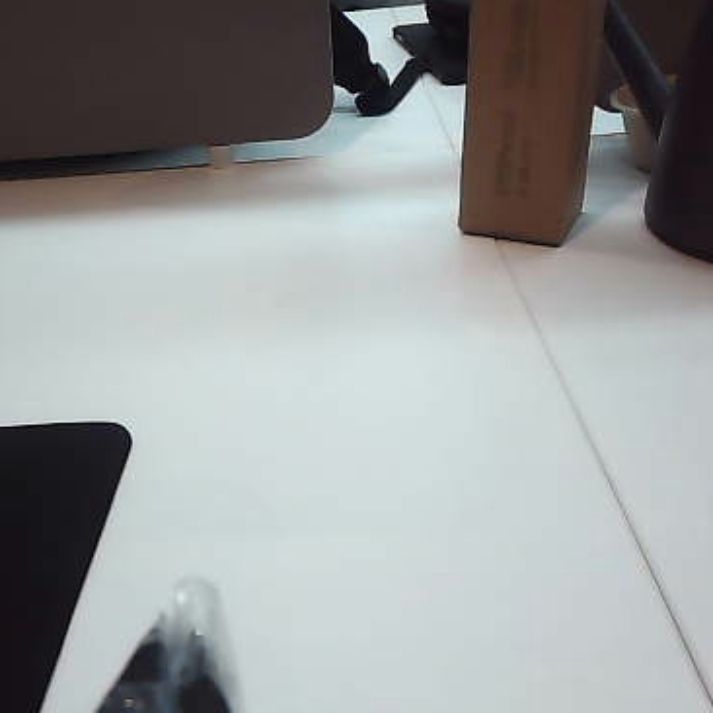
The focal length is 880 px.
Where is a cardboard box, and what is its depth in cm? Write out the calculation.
Pixel: (532, 34)
Opposite edges: (467, 37), (602, 44)
Size in pixels = sqrt((602 - 467)^2 + (44 - 37)^2) = 135 px
Physical size ≈ 7.7 cm
Distance from the camera = focal length * physical size / size in pixels = 880 * 7.7 / 135 = 50.2 cm
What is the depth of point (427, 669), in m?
0.287
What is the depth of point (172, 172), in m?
0.774
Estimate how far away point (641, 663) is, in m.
0.281
